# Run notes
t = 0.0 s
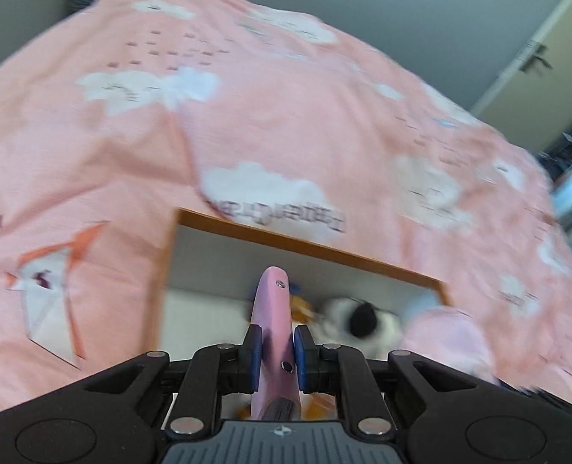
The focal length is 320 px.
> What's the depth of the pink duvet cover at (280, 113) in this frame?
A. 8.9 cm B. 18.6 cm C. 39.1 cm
C
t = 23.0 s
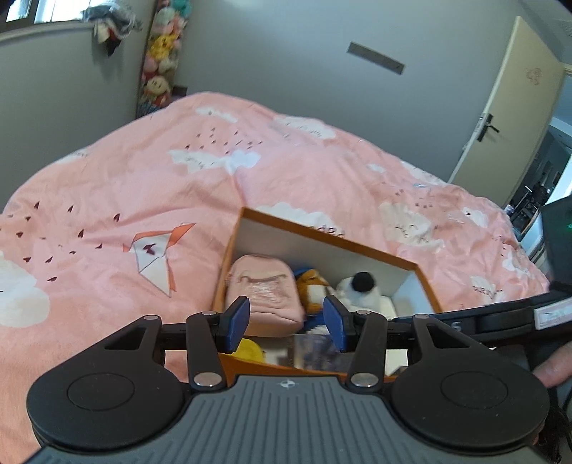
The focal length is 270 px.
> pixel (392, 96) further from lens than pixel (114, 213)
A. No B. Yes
B
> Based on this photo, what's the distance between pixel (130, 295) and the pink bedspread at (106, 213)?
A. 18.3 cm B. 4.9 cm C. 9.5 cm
A
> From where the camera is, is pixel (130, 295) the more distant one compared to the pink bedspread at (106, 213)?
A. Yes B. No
B
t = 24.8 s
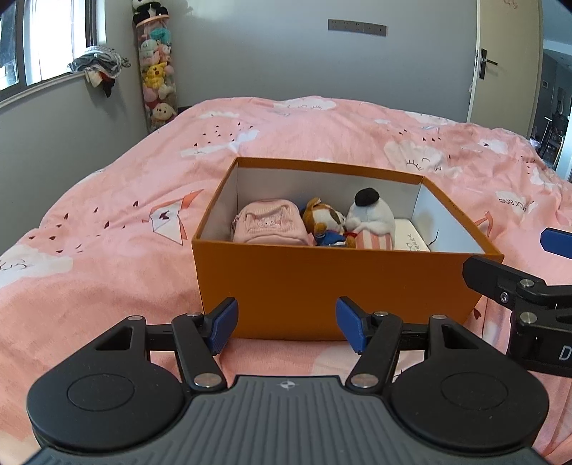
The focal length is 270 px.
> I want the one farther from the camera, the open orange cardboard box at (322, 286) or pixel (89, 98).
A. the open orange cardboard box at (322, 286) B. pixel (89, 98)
B
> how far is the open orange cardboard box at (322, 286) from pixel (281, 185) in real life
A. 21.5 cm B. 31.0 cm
A
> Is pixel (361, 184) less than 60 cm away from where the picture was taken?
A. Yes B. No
A
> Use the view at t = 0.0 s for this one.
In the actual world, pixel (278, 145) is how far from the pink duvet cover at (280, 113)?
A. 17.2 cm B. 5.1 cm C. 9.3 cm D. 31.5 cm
B
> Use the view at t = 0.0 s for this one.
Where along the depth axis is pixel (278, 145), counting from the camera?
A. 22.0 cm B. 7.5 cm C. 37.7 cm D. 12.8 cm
C
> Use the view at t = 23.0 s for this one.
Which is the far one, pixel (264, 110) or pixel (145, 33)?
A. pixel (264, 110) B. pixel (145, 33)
B
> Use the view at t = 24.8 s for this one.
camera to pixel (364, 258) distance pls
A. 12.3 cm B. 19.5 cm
B
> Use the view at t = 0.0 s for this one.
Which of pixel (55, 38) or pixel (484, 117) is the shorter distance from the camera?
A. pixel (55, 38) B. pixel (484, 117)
A
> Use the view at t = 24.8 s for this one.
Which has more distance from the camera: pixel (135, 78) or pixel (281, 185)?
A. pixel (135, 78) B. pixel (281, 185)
A
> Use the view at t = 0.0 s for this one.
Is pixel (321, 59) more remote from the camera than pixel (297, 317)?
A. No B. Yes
B
